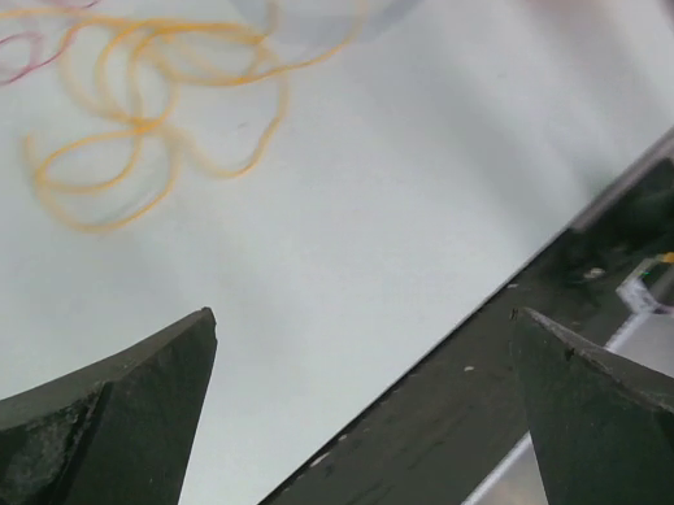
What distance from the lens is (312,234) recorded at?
0.424 meters

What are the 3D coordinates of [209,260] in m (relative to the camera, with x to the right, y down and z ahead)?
(-0.098, 0.006, 0.397)

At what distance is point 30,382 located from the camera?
1.155 feet

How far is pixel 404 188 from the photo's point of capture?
454mm

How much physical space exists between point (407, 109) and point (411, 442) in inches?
11.62

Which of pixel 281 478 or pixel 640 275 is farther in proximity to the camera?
pixel 640 275

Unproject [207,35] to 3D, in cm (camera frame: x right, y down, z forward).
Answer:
(-10.5, -17.5, 41.5)

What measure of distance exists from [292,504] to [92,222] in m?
0.260

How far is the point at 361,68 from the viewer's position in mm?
455

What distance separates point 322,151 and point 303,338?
158 mm

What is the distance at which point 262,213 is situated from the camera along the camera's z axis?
414mm

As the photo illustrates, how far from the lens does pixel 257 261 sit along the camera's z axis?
0.408 metres

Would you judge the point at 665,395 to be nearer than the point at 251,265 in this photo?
Yes

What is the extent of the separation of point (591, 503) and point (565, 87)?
52.5 centimetres

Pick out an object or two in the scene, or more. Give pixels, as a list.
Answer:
- orange-yellow cable (142, 83)

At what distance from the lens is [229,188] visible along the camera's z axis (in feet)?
1.337

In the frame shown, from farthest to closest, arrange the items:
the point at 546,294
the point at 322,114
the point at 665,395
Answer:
the point at 546,294 → the point at 322,114 → the point at 665,395

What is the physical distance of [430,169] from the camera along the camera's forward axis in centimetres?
46.5
